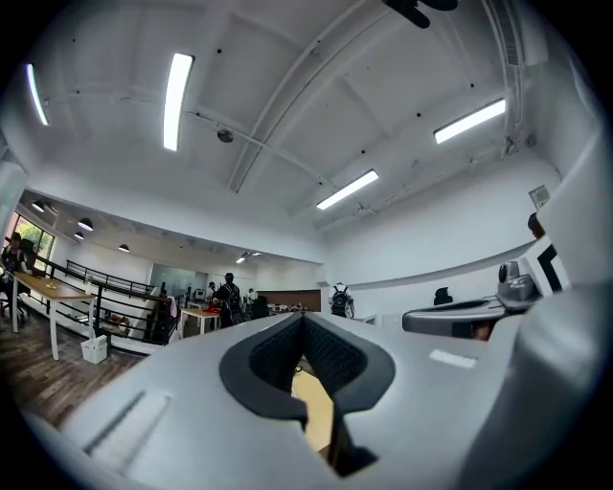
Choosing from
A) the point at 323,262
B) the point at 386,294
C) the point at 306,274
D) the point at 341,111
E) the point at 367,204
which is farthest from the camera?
the point at 306,274

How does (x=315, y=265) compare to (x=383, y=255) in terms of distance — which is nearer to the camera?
(x=383, y=255)

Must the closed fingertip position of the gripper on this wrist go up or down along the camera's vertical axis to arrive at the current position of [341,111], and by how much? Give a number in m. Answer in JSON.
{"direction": "up", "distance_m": 1.977}

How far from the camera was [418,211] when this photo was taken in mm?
2608

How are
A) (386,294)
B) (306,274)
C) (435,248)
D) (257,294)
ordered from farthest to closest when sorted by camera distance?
(257,294) > (306,274) > (386,294) > (435,248)

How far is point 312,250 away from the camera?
4166mm

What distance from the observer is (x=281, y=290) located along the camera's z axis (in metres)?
6.32

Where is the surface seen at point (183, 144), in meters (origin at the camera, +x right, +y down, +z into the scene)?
(-2.306, -1.915, 2.009)

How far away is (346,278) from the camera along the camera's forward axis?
12.128ft

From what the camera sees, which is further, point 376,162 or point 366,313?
point 366,313

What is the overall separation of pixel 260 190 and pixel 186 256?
199.50 inches

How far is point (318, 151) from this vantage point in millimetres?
2335

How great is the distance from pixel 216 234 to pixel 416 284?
4.14 metres

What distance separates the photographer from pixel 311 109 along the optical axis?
167.5 centimetres

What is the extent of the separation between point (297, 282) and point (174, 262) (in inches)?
213.80

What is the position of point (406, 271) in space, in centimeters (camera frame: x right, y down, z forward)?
(217.2, 61.1, 259.1)

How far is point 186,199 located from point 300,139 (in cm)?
246.1

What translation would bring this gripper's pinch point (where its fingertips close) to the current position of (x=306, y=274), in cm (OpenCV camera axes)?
(17.4, 112.3, 507.3)

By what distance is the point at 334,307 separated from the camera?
2.77 meters

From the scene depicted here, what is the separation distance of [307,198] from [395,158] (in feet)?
6.95

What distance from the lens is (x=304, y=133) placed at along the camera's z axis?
2.04m

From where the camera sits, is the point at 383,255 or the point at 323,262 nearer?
the point at 383,255

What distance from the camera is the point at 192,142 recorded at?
2.02 m

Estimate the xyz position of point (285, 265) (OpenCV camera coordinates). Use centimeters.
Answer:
(-72.2, 106.2, 641.0)

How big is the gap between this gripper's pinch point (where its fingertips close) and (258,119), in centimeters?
251.7

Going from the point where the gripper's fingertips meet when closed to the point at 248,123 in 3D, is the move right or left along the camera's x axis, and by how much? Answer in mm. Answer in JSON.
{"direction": "left", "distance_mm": 866}

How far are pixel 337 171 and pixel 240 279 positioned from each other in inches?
249.65
